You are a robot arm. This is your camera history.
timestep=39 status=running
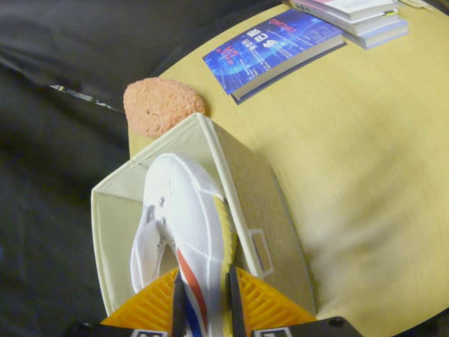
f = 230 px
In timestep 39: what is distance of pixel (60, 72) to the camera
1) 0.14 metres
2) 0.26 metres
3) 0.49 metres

3

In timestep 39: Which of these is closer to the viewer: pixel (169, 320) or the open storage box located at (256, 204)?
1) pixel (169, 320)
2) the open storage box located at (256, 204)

1

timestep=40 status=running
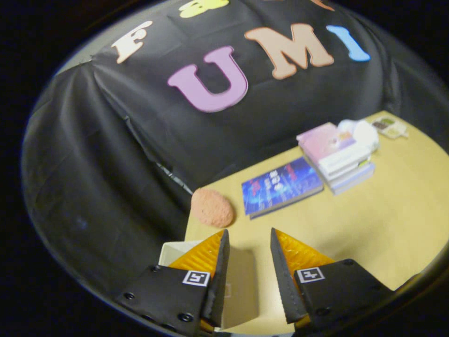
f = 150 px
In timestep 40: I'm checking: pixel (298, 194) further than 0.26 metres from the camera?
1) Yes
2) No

1

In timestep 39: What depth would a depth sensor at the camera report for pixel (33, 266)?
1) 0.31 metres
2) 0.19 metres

1

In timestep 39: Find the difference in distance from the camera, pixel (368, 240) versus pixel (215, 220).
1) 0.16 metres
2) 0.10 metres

2

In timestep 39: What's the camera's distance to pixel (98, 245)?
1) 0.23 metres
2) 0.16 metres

1

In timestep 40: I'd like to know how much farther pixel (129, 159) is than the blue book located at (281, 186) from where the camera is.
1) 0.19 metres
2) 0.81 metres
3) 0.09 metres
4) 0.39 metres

1

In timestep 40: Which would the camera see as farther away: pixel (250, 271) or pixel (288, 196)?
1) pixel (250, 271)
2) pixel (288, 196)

2

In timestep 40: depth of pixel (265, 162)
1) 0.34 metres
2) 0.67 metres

2

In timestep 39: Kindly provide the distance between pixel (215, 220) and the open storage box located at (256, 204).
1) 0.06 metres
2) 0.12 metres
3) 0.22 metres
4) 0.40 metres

1

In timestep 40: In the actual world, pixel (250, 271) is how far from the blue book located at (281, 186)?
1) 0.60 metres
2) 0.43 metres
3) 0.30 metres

3

